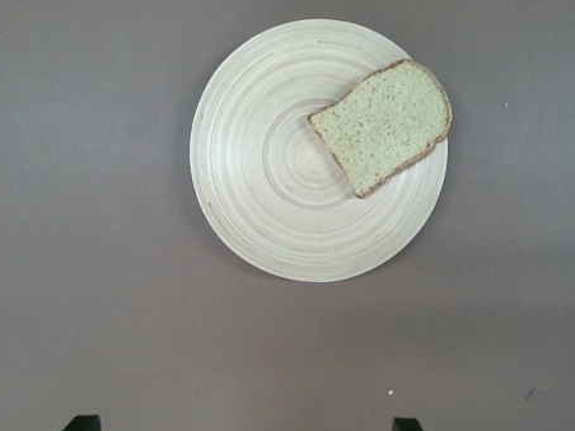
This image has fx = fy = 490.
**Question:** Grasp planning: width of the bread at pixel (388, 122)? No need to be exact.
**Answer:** 14 centimetres

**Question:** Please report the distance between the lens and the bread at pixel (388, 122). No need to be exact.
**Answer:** 56 centimetres

